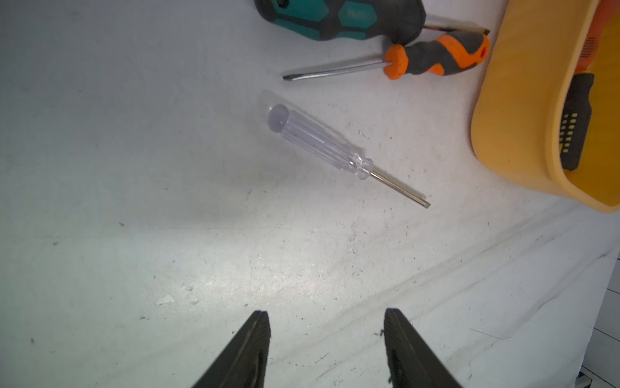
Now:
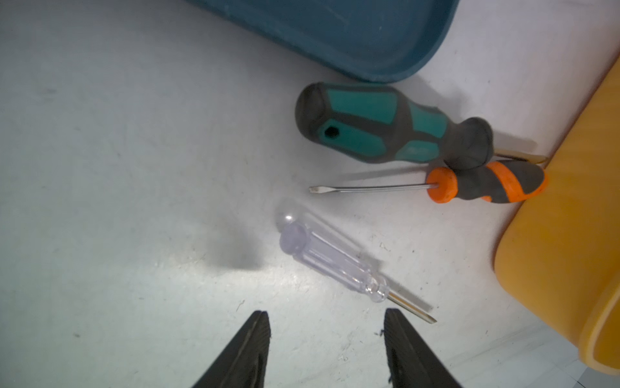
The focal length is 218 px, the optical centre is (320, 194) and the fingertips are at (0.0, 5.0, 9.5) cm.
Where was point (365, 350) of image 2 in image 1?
[370, 241]
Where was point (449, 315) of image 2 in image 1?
[444, 205]
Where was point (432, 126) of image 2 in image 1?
out of view
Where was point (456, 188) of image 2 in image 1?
[406, 58]
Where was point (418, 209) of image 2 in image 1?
[384, 95]
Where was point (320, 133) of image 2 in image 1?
[274, 3]
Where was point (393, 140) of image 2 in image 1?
[332, 1]
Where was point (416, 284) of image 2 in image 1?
[402, 171]
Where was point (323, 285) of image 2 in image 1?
[316, 173]
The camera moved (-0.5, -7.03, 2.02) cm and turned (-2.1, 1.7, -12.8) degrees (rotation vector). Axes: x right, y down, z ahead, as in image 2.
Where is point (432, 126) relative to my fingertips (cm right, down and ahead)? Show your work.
In image 1: out of view, so can't triangulate
Depth by eye: about 9.0 cm
Right of the camera: about 4.6 cm
Down from the camera: about -2.6 cm
From the fingertips = (right, down, depth) - fingertips = (4.6, -2.6, 9.0) - (0.0, 5.0, 9.5) = (4.6, -7.6, -0.5) cm
Between the fingers? no
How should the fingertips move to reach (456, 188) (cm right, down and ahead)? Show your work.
In image 1: (406, 58)
Lens distortion: small
With the camera's turn undone = (406, 58) rotated by (2.1, -1.7, 12.8) degrees = (429, 71)
Shift in y = 71 - 188 = -117 px
Pixels from centre = 71 - 194 = -123 px
Depth = (focal length * move down - pixels from centre * move ahead) / shift = (218 * (-7.03) - (-123) * 2.02) / (-117) = (-1532.54 - (-248.46)) / (-117) = -1284.08 / (-117) = 11.0 cm
Right of the camera = (x - centre x) * depth / focal length = (456 - 320) * 11.0 / 218 = 6.9 cm
Down from the camera = (y - centre y) * depth / focal length = (188 - 194) * 11.0 / 218 = -0.3 cm
From the fingertips = (right, down, depth) - fingertips = (6.9, -0.3, 11.0) - (0.0, 5.0, 9.5) = (6.9, -5.3, 1.5) cm
Between the fingers? no
